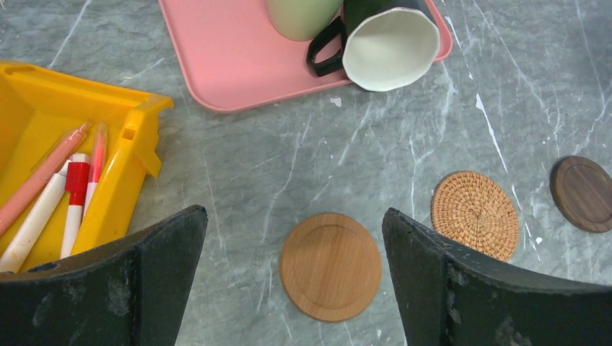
Distance from the woven coaster at (475,214) to the spot at (371,183)?
A) 7.9 centimetres
B) 11.3 centimetres
B
Tell me if the wooden coaster at (330,265) is beyond 60 centimetres from the camera.
A) Yes
B) No
B
Now find how far the tipped black cup at (382,42) is from the wooden coaster at (330,265).
A) 12.3 centimetres
B) 22.3 centimetres
B
